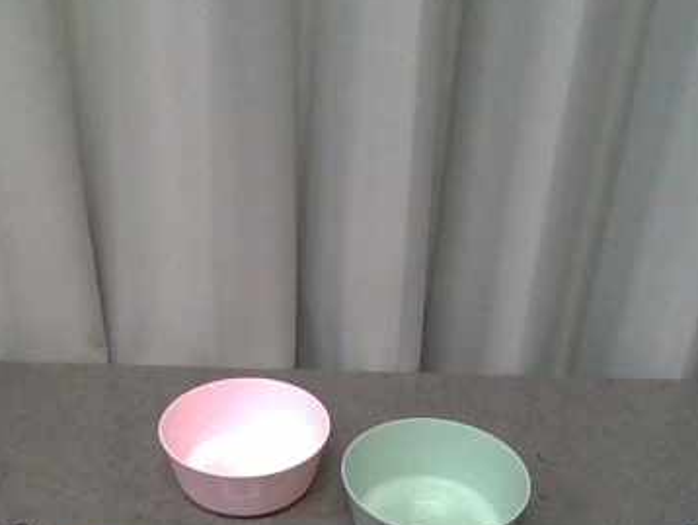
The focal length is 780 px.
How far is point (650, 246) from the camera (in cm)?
65.8
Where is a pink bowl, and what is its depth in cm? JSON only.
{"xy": [242, 440], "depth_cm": 60.1}
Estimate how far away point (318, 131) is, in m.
0.623
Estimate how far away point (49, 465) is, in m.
0.586
